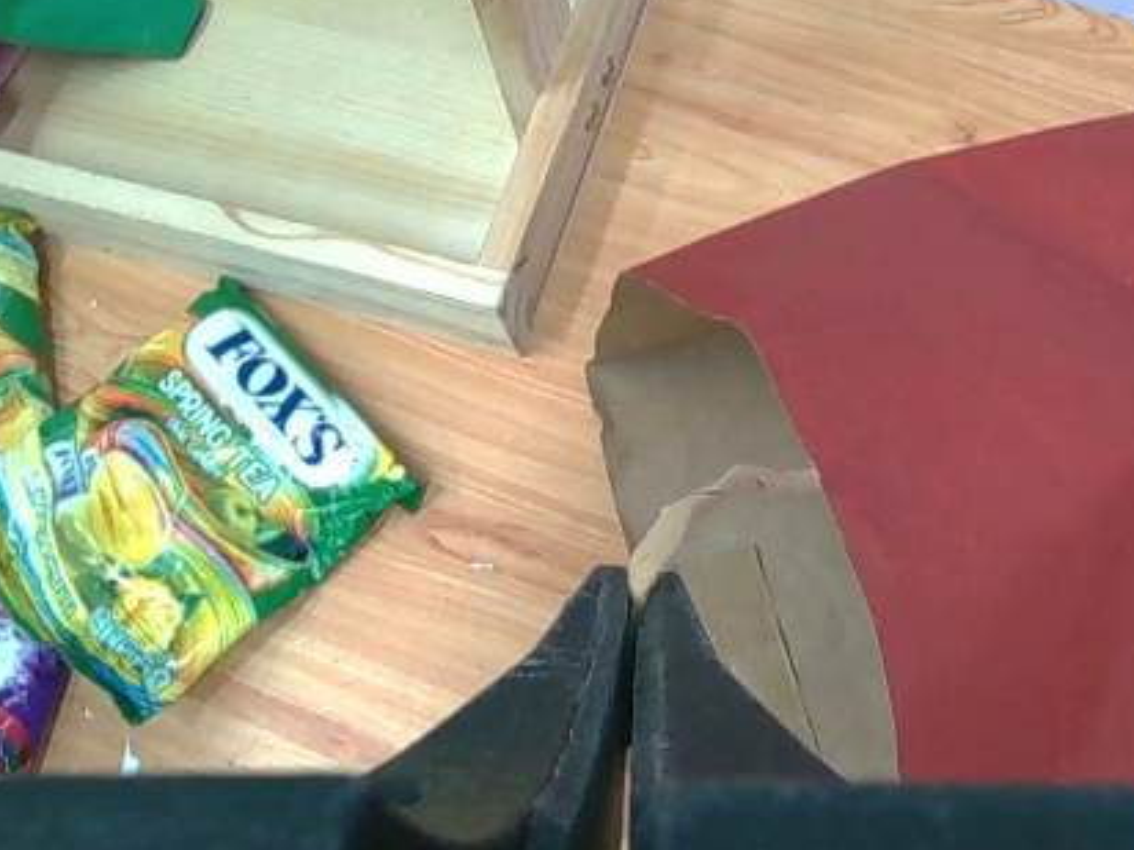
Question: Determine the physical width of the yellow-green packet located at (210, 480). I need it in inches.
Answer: 5.9 inches

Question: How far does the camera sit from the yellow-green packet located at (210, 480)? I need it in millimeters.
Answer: 425 millimeters

